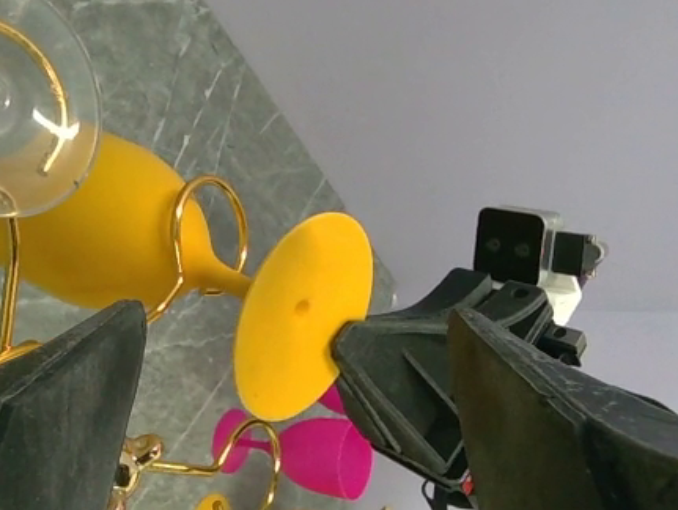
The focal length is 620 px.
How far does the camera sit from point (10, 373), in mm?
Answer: Maybe 96 mm.
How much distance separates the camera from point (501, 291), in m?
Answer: Roughly 0.303 m from the viewpoint.
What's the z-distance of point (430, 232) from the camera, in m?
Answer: About 1.018 m.
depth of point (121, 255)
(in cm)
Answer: It's about 24.4 cm away.
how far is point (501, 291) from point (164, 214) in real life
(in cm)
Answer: Roughly 16.3 cm in a straight line.
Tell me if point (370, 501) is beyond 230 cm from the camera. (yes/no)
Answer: No
